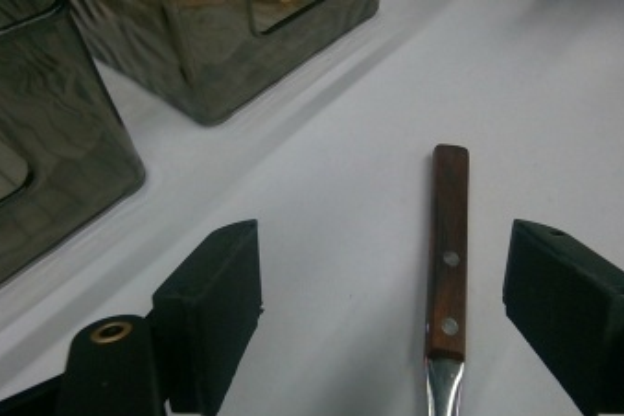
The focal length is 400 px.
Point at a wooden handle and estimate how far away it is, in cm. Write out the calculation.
Location: (446, 330)
Opposite edges: (431, 252), (466, 253)
Size in pixels = sqrt((466 - 431)^2 + (253 - 252)^2) = 35 px
Physical size: about 1.3 cm
Distance from the camera = focal length * physical size / size in pixels = 400 * 1.3 / 35 = 14.9 cm
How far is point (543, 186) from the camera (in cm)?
18.7
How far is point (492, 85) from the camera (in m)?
0.227
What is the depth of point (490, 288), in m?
0.156
